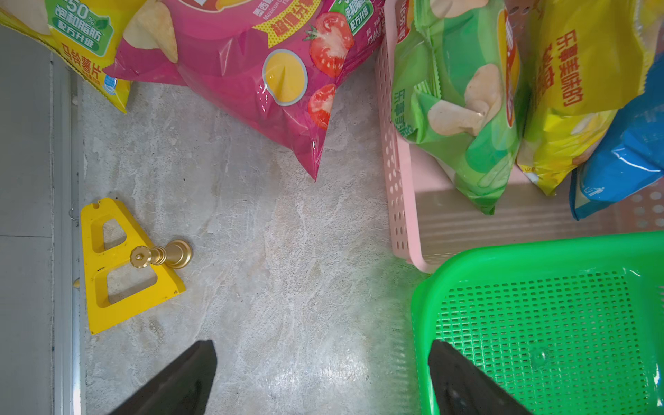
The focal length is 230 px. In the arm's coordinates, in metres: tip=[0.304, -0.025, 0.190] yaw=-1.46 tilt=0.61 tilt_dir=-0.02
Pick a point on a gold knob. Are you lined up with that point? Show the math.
Gold knob: at (174, 254)
Where the gripper would land if it went straight down: (311, 282)
Gap right in the picture ≈ -0.147 m
Gap up in the picture ≈ 0.030 m
Picture right, in the arm's axes = (cos(yaw), sin(yaw)) = (cos(-1.46), sin(-1.46)) = (0.111, -0.994)
Picture up, in the arm's axes = (-sin(yaw), cos(yaw)) = (0.994, 0.111)
Move = gap right · picture right + gap up · picture up = -0.147 · (0.111, -0.994) + 0.030 · (0.994, 0.111) = (0.014, 0.149) m
Target = tip + move = (0.304, -0.025) + (0.014, 0.149) = (0.318, 0.124) m
Length of the move = √(0.014² + 0.149²) = 0.150 m
Lined up (within 0.02 m)? 0.150 ≥ 0.02, so no
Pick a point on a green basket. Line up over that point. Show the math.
Green basket: at (550, 312)
Where the gripper would land if it went straight down: (311, 282)
Gap right in the picture ≈ 0.289 m
Gap up in the picture ≈ -0.035 m
Picture right, in the arm's axes = (cos(yaw), sin(yaw)) = (cos(-1.46), sin(-1.46)) = (0.111, -0.994)
Picture up, in the arm's axes = (-sin(yaw), cos(yaw)) = (0.994, 0.111)
Move = gap right · picture right + gap up · picture up = 0.289 · (0.111, -0.994) + (-0.035) · (0.994, 0.111) = (-0.003, -0.291) m
Target = tip + move = (0.304, -0.025) + (-0.003, -0.291) = (0.301, -0.316) m
Length of the move = √((-0.003)² + (-0.291)²) = 0.291 m
Already lined up (within 0.02 m)? 0.291 ≥ 0.02, so no
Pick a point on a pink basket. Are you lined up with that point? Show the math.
Pink basket: at (439, 225)
Where the gripper would land if it went straight down: (311, 282)
Gap right in the picture ≈ 0.158 m
Gap up in the picture ≈ 0.062 m
Picture right, in the arm's axes = (cos(yaw), sin(yaw)) = (cos(-1.46), sin(-1.46)) = (0.111, -0.994)
Picture up, in the arm's axes = (-sin(yaw), cos(yaw)) = (0.994, 0.111)
Move = gap right · picture right + gap up · picture up = 0.158 · (0.111, -0.994) + 0.062 · (0.994, 0.111) = (0.079, -0.150) m
Target = tip + move = (0.304, -0.025) + (0.079, -0.150) = (0.383, -0.175) m
Length of the move = √(0.079² + (-0.150)²) = 0.170 m
Lined up (within 0.02 m)? 0.170 ≥ 0.02, so no
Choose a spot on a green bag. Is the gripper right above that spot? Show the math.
Green bag: at (457, 64)
Where the gripper would land if it went straight down: (311, 282)
Gap right in the picture ≈ 0.092 m
Gap up in the picture ≈ 0.152 m
Picture right, in the arm's axes = (cos(yaw), sin(yaw)) = (cos(-1.46), sin(-1.46)) = (0.111, -0.994)
Picture up, in the arm's axes = (-sin(yaw), cos(yaw)) = (0.994, 0.111)
Move = gap right · picture right + gap up · picture up = 0.092 · (0.111, -0.994) + 0.152 · (0.994, 0.111) = (0.161, -0.075) m
Target = tip + move = (0.304, -0.025) + (0.161, -0.075) = (0.465, -0.100) m
Length of the move = √(0.161² + (-0.075)²) = 0.178 m
Lined up (within 0.02 m)? 0.178 ≥ 0.02, so no
